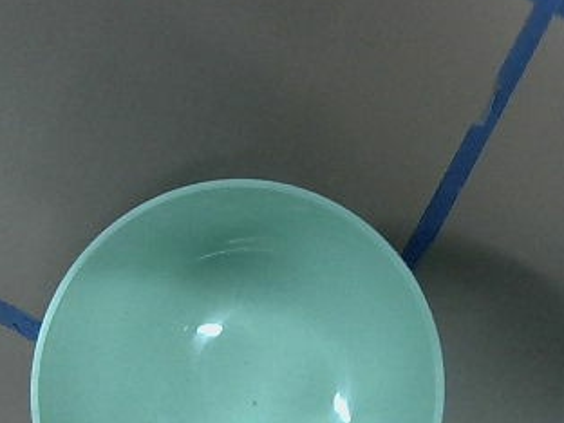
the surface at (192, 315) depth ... 368 mm
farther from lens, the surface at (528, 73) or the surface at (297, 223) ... The surface at (528, 73)
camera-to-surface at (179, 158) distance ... 389 mm
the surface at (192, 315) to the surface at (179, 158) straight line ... 72 mm
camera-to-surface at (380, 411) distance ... 344 mm
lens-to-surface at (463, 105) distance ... 380 mm
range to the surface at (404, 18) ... 385 mm
